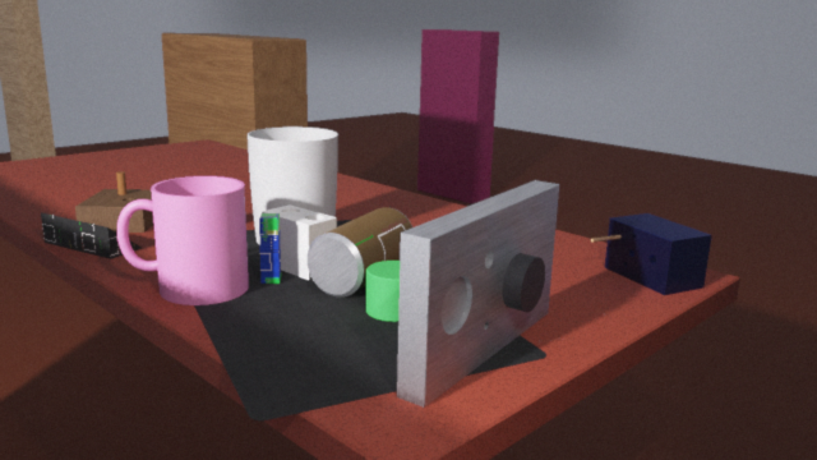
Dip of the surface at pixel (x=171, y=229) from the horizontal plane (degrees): 90 degrees
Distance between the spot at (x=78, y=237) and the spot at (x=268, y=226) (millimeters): 257 millimeters
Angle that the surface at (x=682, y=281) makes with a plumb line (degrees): 0 degrees
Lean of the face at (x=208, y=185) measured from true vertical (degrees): 0 degrees
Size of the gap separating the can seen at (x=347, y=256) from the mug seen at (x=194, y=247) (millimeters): 61 millimeters
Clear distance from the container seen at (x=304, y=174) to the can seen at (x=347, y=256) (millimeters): 63 millimeters
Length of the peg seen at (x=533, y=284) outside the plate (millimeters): 17 millimeters
